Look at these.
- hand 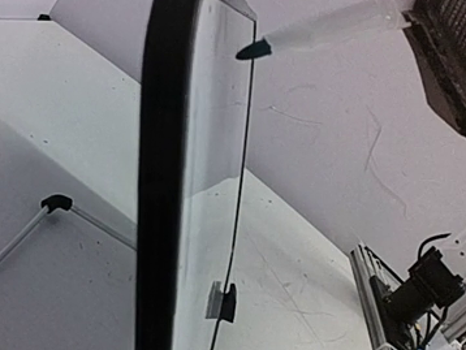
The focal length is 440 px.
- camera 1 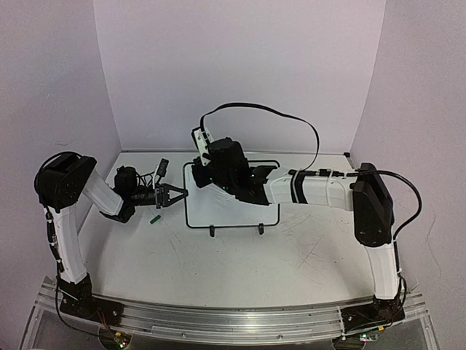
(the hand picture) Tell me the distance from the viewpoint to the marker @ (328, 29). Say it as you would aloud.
nine centimetres
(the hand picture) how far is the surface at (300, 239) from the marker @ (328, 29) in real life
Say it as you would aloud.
sixty-two centimetres
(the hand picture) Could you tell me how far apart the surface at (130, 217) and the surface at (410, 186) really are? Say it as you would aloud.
fifty-nine centimetres
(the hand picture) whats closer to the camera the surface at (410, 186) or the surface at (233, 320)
the surface at (233, 320)
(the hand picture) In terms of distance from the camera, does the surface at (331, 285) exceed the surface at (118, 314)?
yes
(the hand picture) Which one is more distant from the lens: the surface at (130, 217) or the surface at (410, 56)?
the surface at (410, 56)
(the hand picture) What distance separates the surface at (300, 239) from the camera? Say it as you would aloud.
sixty-nine centimetres
